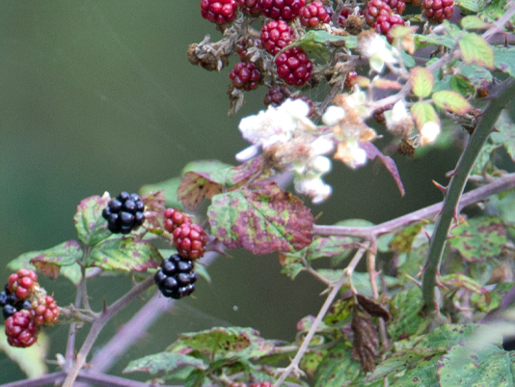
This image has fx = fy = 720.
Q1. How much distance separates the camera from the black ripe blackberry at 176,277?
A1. That's 29.8 cm.

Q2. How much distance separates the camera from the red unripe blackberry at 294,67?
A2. That's 27.1 cm.

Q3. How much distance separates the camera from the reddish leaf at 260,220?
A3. That's 29.2 cm.

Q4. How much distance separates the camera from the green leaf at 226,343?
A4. That's 33.4 cm.

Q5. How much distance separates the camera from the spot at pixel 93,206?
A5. That's 32.9 cm.

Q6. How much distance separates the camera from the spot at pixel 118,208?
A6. That's 30.1 cm.

